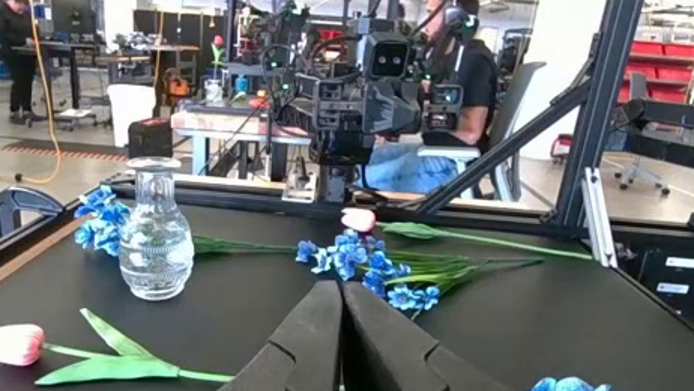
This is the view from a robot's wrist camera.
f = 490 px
Question: Find the depth of point <344, 170>. Use a full sentence.
Answer: The distance between the lens and point <344, 170> is 75.2 centimetres.

Question: Estimate depth: point <53, 202>. Use a full sentence.
Answer: The camera is separated from point <53, 202> by 60.8 centimetres.

Question: Camera-wise, point <661, 315> or point <688, 265>, which is closer? Use a full sentence.
Answer: Comparing point <661, 315> and point <688, 265>, the smaller distance from the camera belongs to point <661, 315>.

Question: So how far is point <194, 229> from point <688, 265>? Use a full sentence.
Answer: The vector from point <194, 229> to point <688, 265> has a length of 74.4 centimetres.

